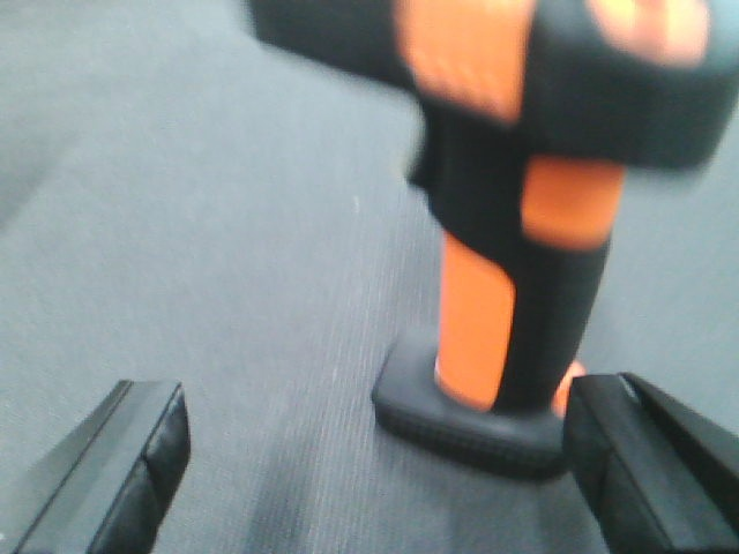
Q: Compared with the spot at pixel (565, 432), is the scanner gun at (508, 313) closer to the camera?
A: No.
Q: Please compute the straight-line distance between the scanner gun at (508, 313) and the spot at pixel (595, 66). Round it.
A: 0.09 meters.
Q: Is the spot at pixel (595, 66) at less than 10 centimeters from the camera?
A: Yes.
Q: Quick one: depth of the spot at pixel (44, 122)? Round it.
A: 0.42 meters.
